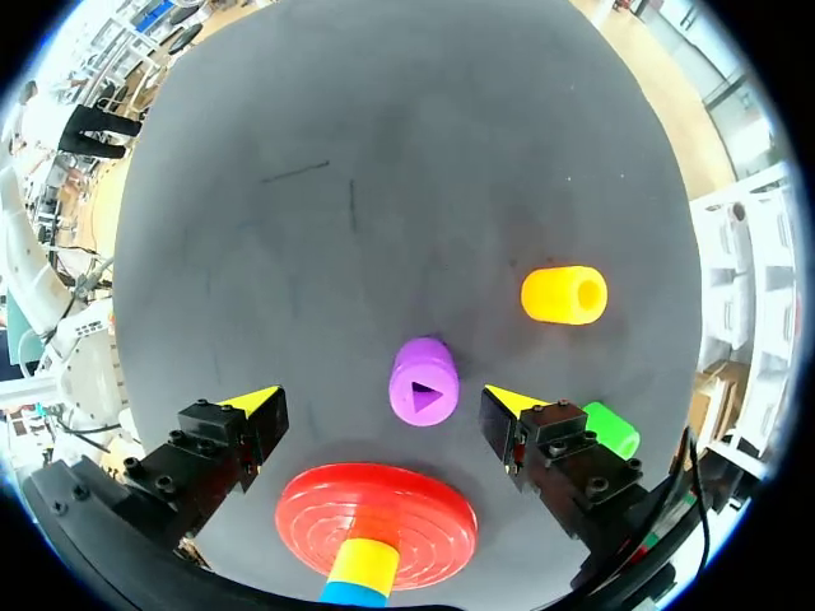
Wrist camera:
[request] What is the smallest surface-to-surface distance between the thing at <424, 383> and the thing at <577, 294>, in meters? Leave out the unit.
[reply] 0.052
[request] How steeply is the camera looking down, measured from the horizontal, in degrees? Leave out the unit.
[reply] 85
